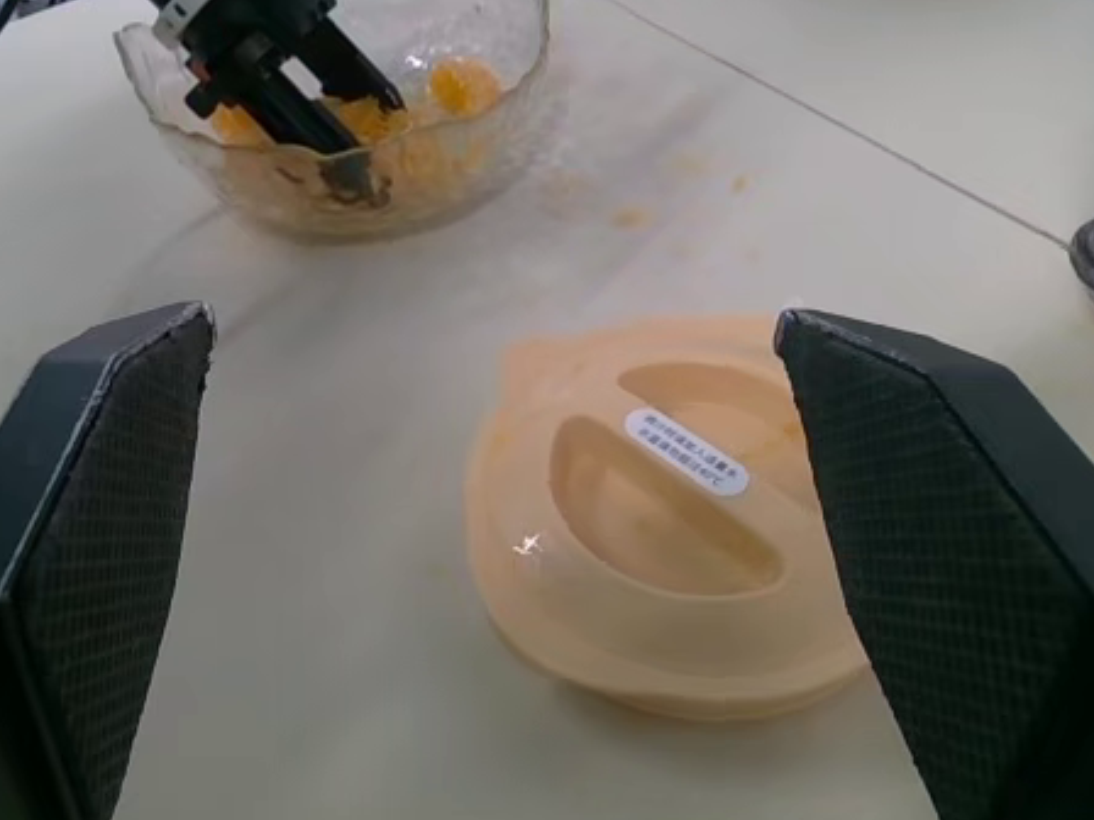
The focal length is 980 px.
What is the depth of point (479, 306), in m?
0.369
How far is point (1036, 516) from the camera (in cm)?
6.3
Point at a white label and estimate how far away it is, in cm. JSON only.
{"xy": [660, 433], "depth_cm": 28.0}
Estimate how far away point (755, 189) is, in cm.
40.3
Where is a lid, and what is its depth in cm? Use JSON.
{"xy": [648, 547], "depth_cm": 27.1}
